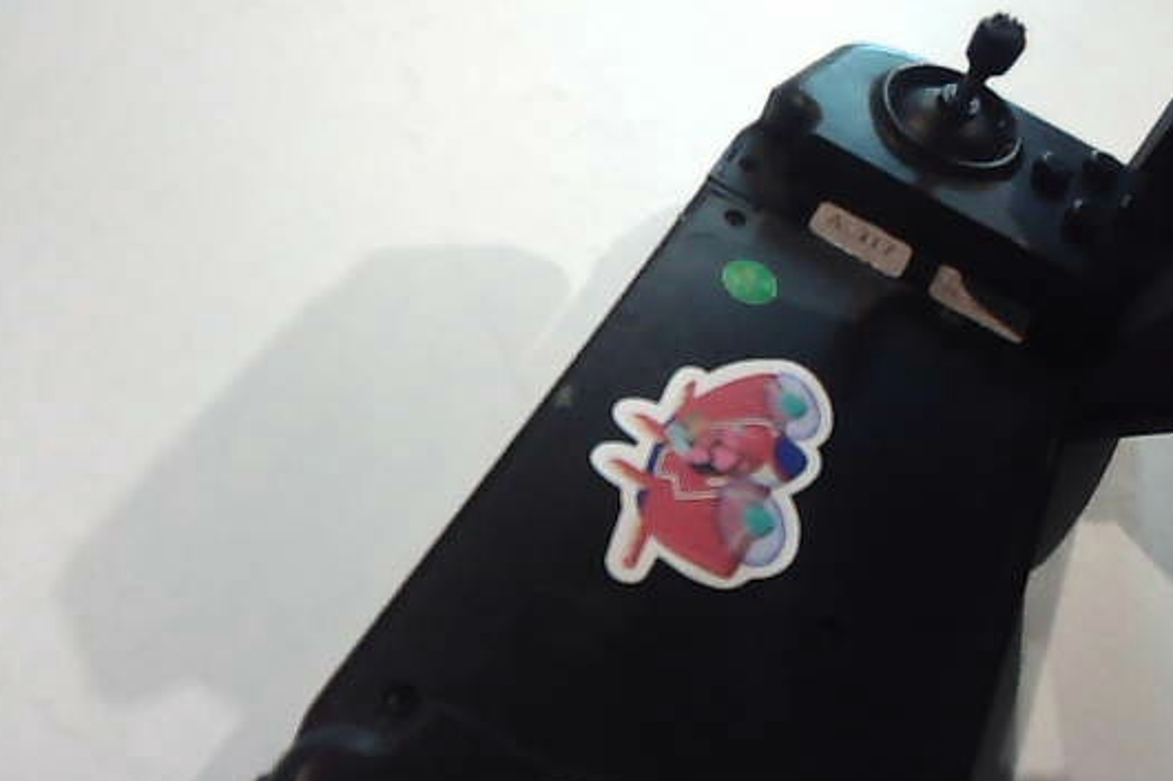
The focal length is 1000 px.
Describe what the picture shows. A black device with a small joystick and buttons at one end and several stickers on it, including a red cartoon-like one and a green oval one, is seen against a pale surface with soft shadows.
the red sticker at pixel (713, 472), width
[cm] 3.5 centimetres
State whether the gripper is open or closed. Can't tell from this view.
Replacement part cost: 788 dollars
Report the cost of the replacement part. The replacement part costs 788 dollars.
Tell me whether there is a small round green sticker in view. Yes, there is a small round green sticker in view.
